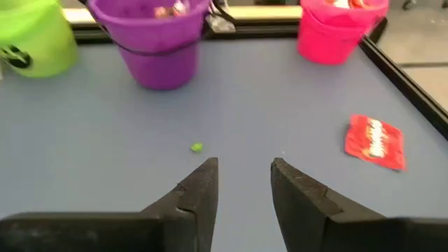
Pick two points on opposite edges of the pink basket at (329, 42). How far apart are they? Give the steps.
Actual span: about 11.2 cm
Opposite edges: (299, 32), (354, 49)
Apparent span = sqrt((354 - 299)^2 + (49 - 32)^2) = 58 px
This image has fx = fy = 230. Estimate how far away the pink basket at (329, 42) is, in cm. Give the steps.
Depth = focal length * actual span / apparent span = 230 * 11.2 / 58 = 44.4 cm
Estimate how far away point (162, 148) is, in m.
0.313
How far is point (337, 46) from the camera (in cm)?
42.6
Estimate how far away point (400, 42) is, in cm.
232.9
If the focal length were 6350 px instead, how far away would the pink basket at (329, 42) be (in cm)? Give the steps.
Depth = focal length * actual span / apparent span = 6350 * 11.2 / 58 = 1226.2 cm
